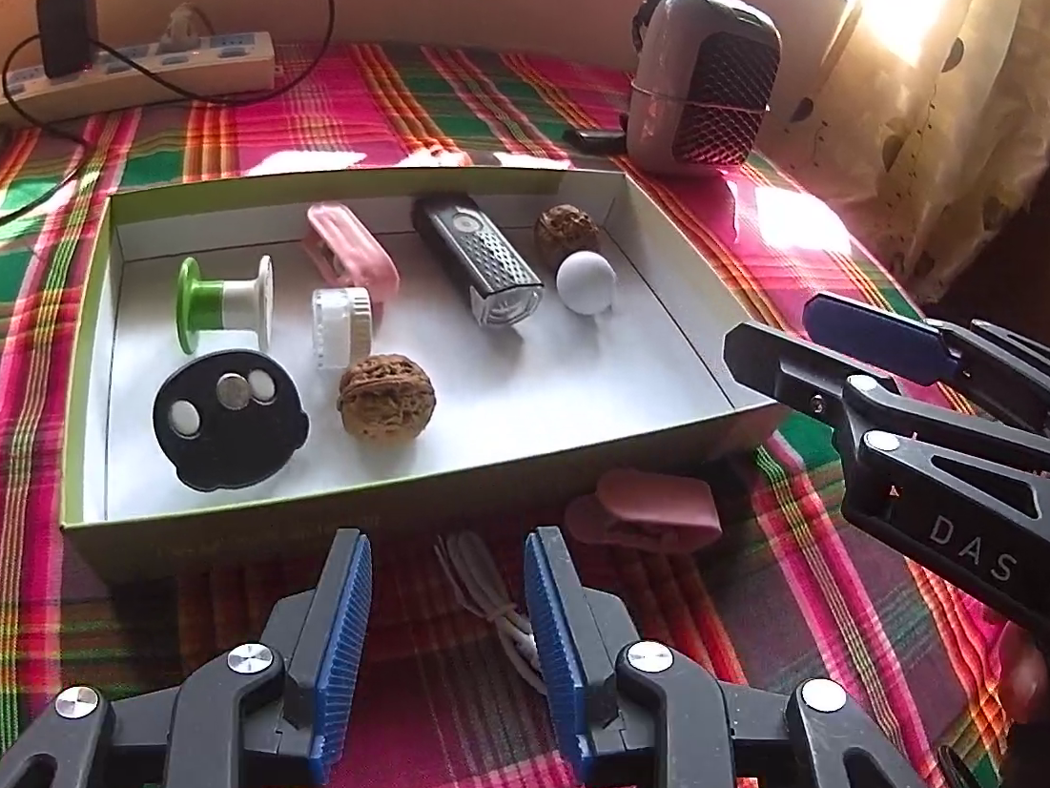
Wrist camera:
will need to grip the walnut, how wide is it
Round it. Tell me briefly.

The real width of the walnut is roughly 3 cm.

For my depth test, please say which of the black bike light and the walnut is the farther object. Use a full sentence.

Between the black bike light and the walnut, the greater distance from the camera belongs to the black bike light.

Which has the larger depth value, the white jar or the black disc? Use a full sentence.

Depth comparison of the white jar and the black disc: the farther is the white jar.

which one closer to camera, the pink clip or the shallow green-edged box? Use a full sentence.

From the camera's viewpoint, the closer of the pink clip and the shallow green-edged box is the pink clip.

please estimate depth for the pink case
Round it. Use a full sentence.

From the look of it, the pink case is 21 cm from the camera.

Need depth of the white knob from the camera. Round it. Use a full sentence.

From the lens, the white knob is about 23 cm away.

